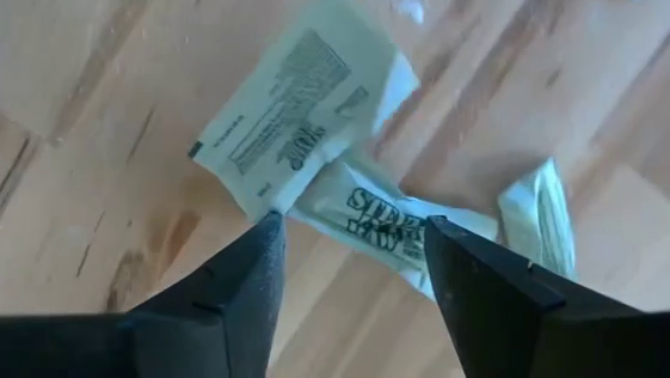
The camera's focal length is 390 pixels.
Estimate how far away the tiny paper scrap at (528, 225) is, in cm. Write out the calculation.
True span ≈ 2.0 cm
Opposite edges: (506, 231), (569, 217)
Span in pixels = √((569 - 506)² + (231 - 217)²) = 65 px
Depth = focal length · true span / span in pixels = 390 · 2.0 / 65 = 12.0 cm
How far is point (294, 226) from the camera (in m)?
0.12
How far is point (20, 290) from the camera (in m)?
0.11
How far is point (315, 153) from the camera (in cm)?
11.3
